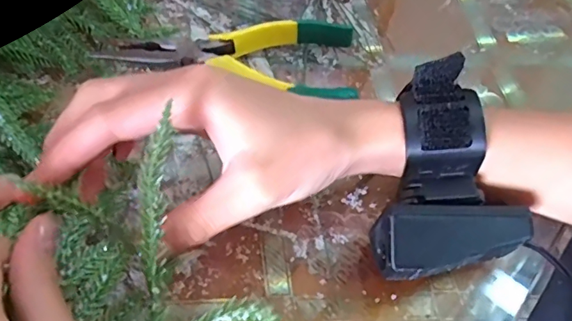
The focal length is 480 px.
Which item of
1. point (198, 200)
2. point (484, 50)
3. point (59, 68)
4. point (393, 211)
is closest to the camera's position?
point (198, 200)

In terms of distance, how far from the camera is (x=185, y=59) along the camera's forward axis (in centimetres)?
29.4

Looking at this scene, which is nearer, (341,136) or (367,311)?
(341,136)

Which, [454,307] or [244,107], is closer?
[244,107]

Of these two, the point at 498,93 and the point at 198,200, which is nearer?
the point at 198,200

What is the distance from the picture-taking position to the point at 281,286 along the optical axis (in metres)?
0.24

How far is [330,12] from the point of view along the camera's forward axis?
34.4cm

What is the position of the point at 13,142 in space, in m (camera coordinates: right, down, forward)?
(-0.139, -0.009, 0.246)

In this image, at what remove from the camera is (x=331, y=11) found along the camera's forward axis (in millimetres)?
344

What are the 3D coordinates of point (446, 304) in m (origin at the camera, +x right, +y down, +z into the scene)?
(0.080, 0.072, 0.241)

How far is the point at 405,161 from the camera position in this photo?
219mm

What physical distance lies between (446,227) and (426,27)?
0.582 feet

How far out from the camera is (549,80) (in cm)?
32.2

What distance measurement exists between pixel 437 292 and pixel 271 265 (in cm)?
8.5

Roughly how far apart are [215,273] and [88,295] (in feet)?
0.19

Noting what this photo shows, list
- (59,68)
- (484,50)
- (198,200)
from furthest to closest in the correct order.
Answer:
(484,50) > (59,68) > (198,200)

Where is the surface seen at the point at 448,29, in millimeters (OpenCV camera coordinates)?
(115, -93, 344)

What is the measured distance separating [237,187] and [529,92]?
0.736ft

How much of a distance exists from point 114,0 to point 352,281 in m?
0.23

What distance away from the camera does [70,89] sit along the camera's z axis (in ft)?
0.97

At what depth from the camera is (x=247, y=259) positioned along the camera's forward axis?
24.2 cm

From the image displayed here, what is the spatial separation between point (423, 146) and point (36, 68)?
0.24m

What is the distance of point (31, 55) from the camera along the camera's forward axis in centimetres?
29.7
